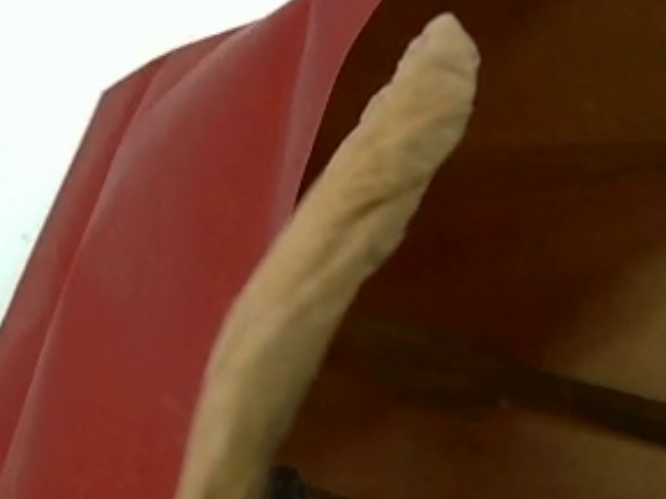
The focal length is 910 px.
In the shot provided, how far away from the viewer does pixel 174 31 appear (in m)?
0.490

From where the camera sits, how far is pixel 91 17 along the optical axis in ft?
1.650

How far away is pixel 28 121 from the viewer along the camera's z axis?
1.577ft

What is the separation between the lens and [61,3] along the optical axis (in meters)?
0.510

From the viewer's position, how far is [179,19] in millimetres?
493

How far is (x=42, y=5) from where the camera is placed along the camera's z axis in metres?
0.511
